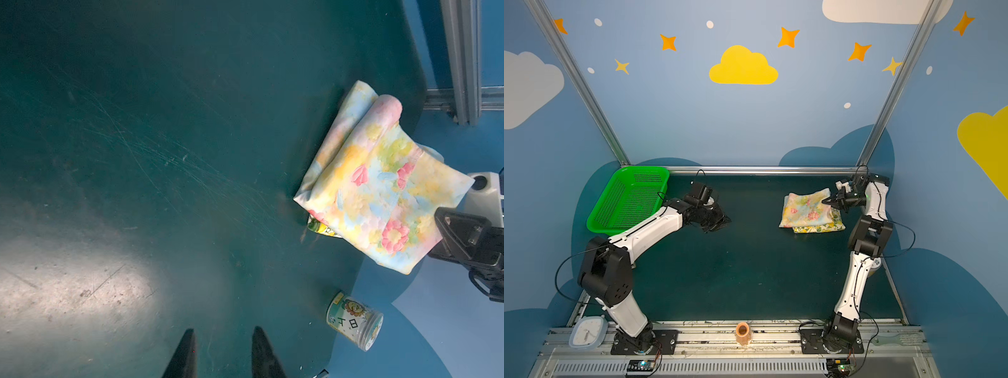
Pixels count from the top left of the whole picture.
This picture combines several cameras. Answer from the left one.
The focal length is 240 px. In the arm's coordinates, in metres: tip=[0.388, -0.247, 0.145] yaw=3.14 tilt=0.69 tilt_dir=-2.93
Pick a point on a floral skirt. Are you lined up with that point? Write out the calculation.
Floral skirt: pixel (379, 194)
Going straight down, the gripper lands at: (119, 219)
Offset right in the picture: about 0.338 m
Offset up in the picture: about -0.032 m (measured parallel to the ground, though from here the point appears above the landing spot)
Picture right, in the arm's axes = (cos(yaw), sin(yaw)) = (cos(3.14), sin(3.14)) = (-1.000, 0.002)
Picture up, in the arm's axes = (-sin(yaw), cos(yaw)) = (-0.002, -1.000)
Move = offset right * picture right + offset up * picture up = 0.338 * (-1.000, 0.002) + (-0.032) * (-0.002, -1.000) = (-0.338, 0.033) m
Goal = tip + move = (0.388, -0.247) + (-0.338, 0.033) = (0.050, -0.214) m
Length of the move = sqrt((-0.338)^2 + 0.033^2) = 0.340 m
Lined up (within 0.02 m)? 0.340 >= 0.02, so no
